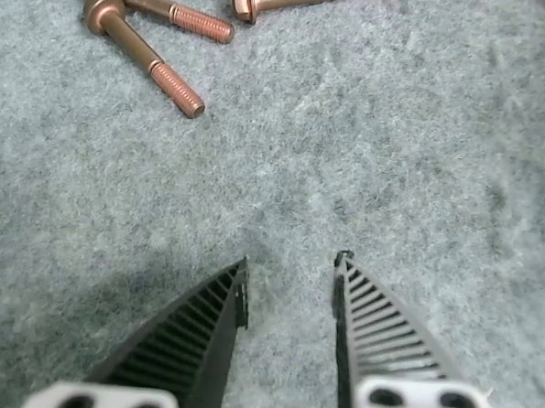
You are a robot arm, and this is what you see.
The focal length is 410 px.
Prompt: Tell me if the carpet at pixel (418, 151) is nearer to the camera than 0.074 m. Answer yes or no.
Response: no

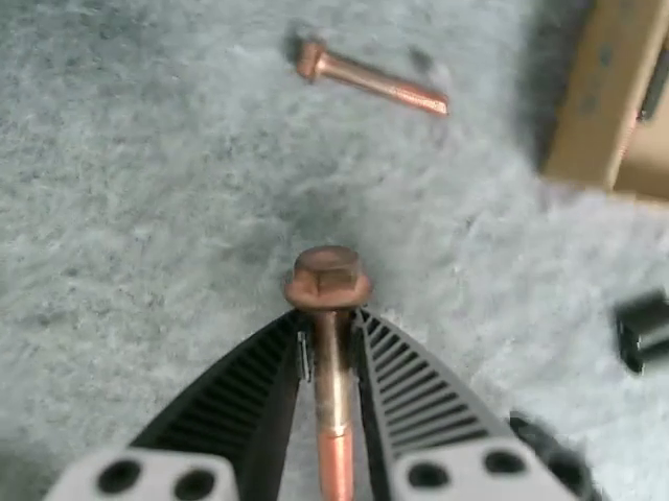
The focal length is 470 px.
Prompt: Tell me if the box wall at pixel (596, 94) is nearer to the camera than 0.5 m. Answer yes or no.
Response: yes

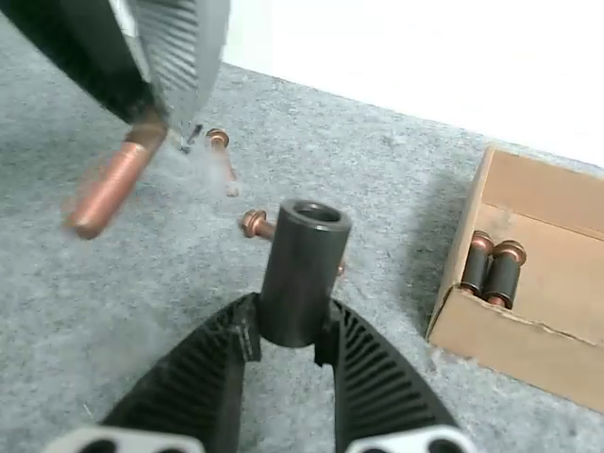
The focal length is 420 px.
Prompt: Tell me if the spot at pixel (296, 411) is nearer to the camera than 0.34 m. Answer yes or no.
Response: yes

